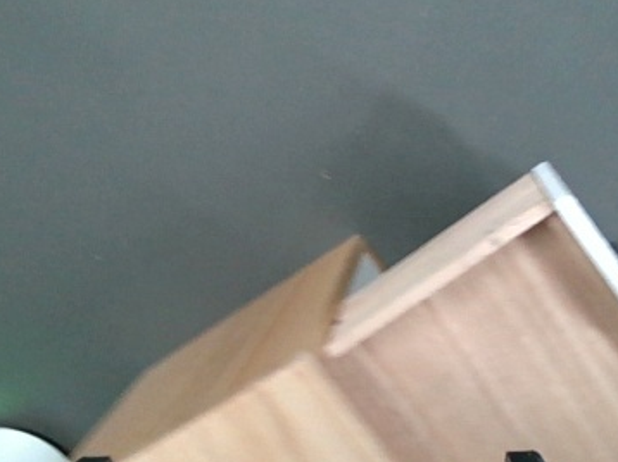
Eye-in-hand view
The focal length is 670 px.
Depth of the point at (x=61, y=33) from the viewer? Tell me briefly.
55.9 cm.
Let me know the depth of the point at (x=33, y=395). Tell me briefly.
Around 69.5 cm.
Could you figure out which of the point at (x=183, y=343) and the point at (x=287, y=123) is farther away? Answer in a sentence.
I think the point at (x=183, y=343).
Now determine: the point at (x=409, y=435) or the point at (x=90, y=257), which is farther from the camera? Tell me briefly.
The point at (x=90, y=257), by depth.
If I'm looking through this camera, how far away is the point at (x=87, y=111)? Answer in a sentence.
I'd estimate 57.7 cm.
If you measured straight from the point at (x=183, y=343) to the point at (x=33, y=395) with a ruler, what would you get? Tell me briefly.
Best guess: 18.5 cm.
